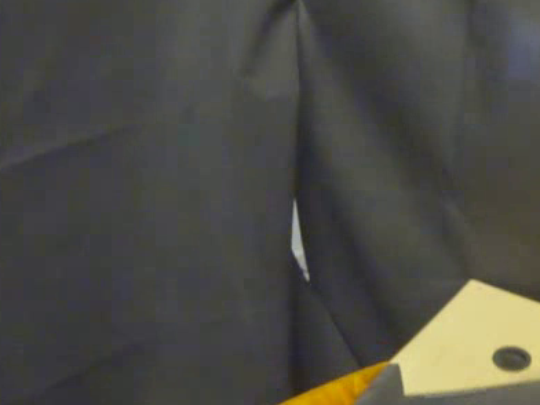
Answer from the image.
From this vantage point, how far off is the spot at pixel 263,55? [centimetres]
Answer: ~72.1cm
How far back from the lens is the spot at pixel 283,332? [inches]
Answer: ~35.5in
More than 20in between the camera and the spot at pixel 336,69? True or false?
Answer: true
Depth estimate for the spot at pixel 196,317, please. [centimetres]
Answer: ~80.5cm
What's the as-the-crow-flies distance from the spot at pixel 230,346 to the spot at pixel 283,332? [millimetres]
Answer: ~123mm
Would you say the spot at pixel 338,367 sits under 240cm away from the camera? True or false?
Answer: true
